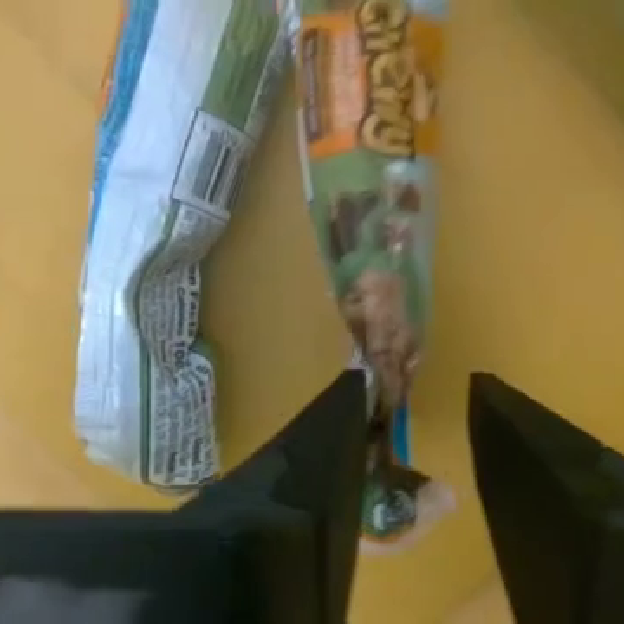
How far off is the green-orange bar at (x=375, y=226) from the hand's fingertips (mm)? 35
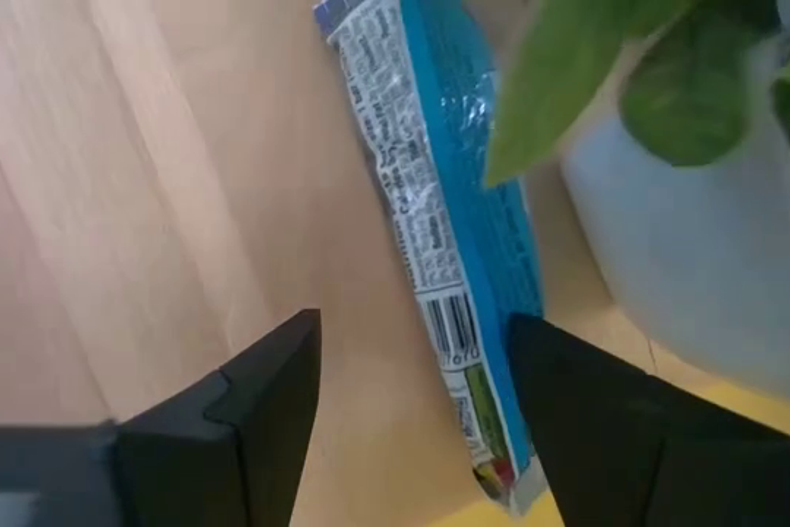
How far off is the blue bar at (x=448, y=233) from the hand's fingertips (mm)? 27
